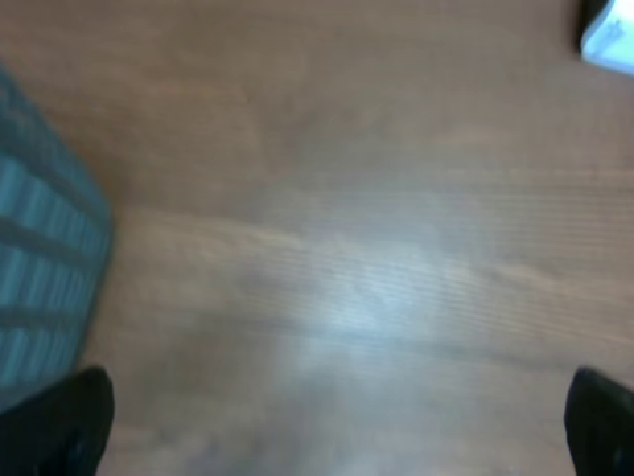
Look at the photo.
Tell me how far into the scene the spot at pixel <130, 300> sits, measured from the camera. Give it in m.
0.339
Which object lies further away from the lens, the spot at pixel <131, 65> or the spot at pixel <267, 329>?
spot at pixel <131, 65>
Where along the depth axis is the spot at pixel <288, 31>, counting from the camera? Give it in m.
0.405
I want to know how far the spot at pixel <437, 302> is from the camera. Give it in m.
0.347
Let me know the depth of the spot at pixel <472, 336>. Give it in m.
0.341
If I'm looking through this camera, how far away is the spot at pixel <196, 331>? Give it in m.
0.335
